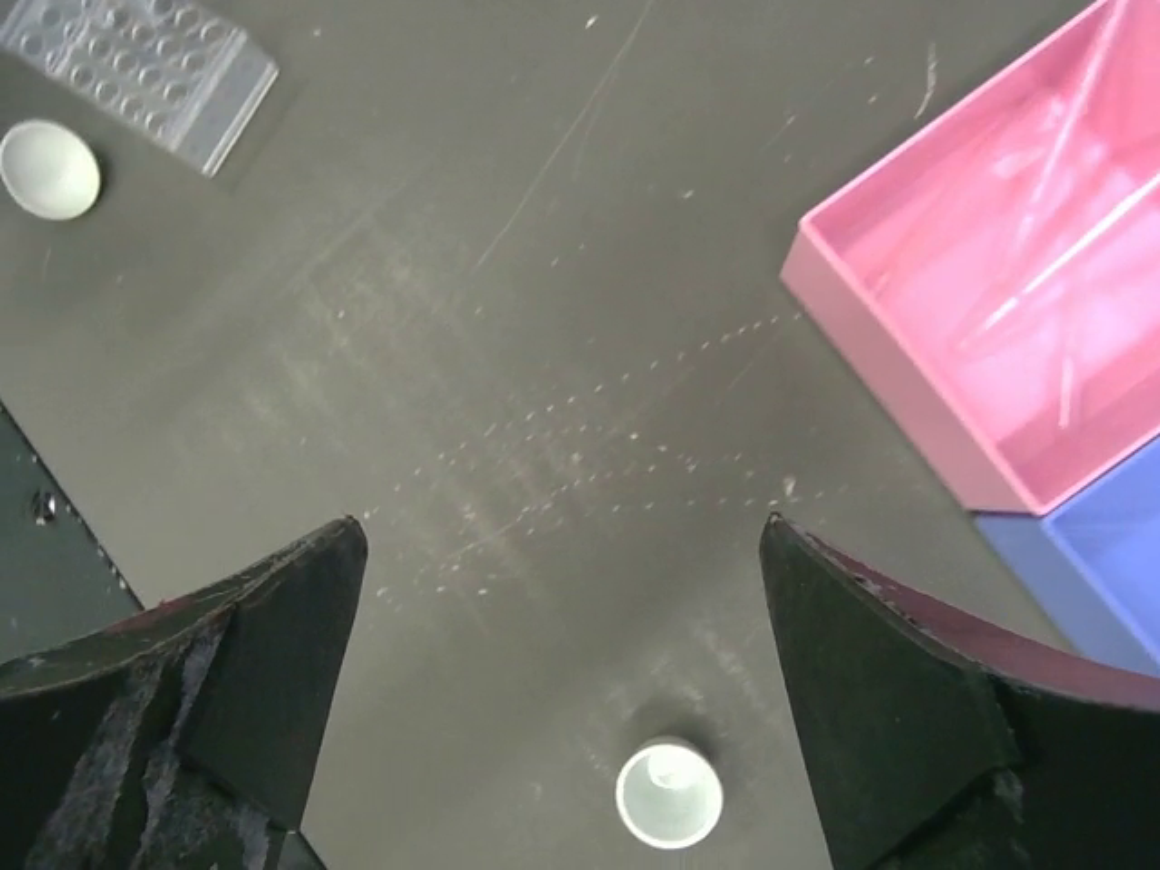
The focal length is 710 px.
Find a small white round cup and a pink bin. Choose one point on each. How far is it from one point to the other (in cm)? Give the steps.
Small white round cup: at (671, 798), depth ≈ 31.6 cm
Pink bin: at (981, 272), depth ≈ 34.5 cm
Difference in the image plane ≈ 28.8 cm
Depth difference = 34.5 − 31.6 = 2.9 cm
Straight-line distance = √(difference in the image plane² + depth difference²) = √(28.8² + 2.9²) = 28.9 cm
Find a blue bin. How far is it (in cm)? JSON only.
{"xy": [1113, 551], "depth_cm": 32.8}
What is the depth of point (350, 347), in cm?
39.0
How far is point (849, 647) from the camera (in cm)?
10.5
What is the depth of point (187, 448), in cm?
39.8
